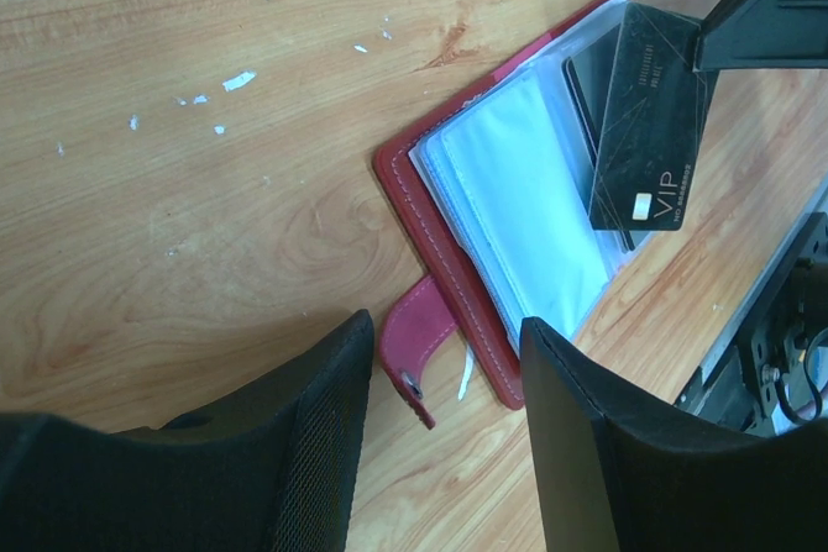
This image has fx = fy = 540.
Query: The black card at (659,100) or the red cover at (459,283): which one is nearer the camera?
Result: red cover
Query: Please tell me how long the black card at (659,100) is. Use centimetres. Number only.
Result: 8.4
